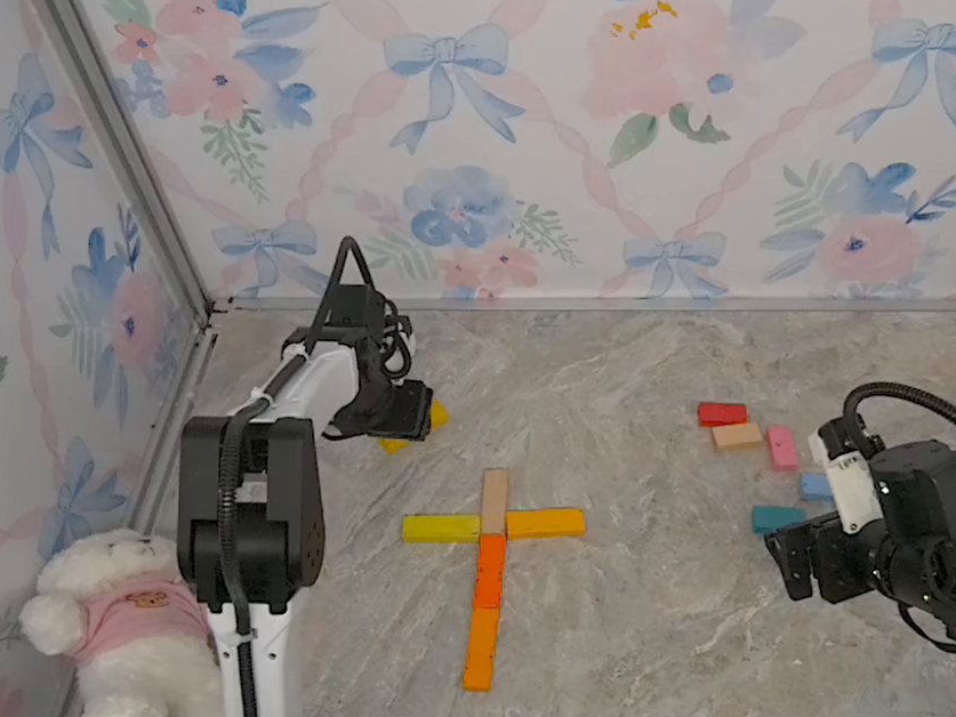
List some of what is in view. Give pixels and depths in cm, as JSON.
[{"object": "natural wood block", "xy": [495, 492], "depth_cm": 101.7}, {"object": "amber yellow block", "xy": [519, 525], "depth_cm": 98.9}, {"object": "lime yellow block", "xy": [411, 529], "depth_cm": 98.3}, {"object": "orange small block", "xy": [481, 659], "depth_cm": 89.6}, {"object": "red-orange block", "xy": [489, 568], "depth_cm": 96.7}, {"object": "red block", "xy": [711, 413], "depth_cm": 111.1}]
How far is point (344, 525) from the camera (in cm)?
100.1
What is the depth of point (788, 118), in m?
1.036
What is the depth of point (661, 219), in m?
1.155
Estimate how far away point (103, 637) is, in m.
0.811
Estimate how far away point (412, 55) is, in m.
0.974
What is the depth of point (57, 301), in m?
0.931
